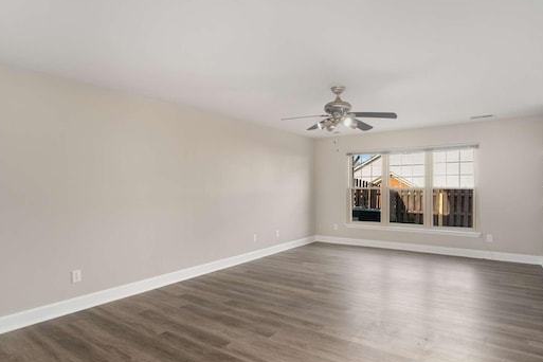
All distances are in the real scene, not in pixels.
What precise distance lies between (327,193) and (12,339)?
594 centimetres

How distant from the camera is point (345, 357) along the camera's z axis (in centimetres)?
241

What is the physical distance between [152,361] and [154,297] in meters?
1.52

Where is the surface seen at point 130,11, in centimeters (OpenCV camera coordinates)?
(-92, -111, 223)

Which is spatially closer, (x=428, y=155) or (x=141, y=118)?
(x=141, y=118)

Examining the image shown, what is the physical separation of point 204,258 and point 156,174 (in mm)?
1475

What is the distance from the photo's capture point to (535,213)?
17.1 ft

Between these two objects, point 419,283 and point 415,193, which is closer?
point 419,283

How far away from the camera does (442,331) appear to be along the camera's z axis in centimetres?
281

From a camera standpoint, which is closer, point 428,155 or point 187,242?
point 187,242

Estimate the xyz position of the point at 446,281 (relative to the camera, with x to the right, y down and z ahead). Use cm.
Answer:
(235, 135, 432)

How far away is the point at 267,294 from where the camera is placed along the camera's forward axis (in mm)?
3881

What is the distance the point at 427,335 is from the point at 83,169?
148 inches

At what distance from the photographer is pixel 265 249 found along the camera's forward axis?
6.08m

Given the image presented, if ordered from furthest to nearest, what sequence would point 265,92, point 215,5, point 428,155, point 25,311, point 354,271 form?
point 428,155, point 354,271, point 265,92, point 25,311, point 215,5

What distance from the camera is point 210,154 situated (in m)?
5.05

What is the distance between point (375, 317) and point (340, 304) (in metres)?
0.45

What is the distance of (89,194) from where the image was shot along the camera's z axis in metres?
3.65

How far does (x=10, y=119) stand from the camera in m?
3.12

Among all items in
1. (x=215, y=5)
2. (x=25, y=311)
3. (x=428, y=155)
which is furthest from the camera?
(x=428, y=155)

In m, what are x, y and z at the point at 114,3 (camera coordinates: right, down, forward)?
(-0.98, -1.11, 2.15)

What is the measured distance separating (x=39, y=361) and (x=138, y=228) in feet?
5.97

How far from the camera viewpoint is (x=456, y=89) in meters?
3.86
